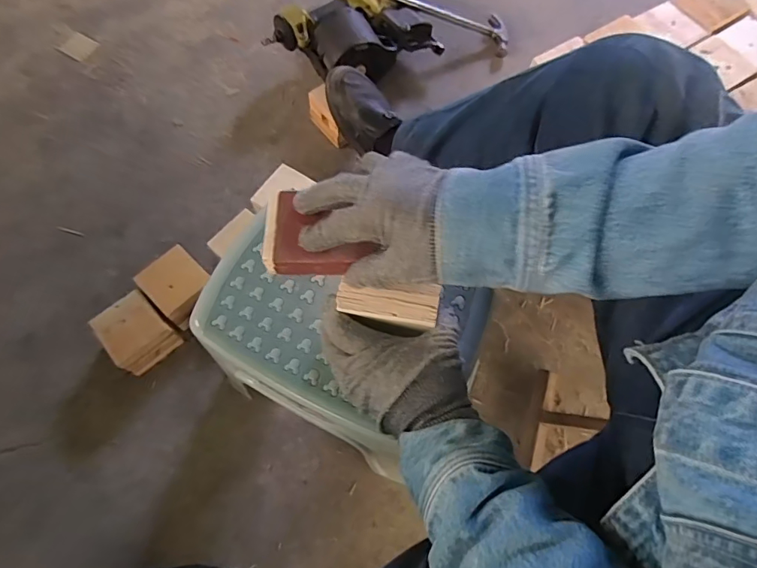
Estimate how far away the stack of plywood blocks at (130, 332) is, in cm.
79.4
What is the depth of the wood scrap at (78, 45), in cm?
108.0
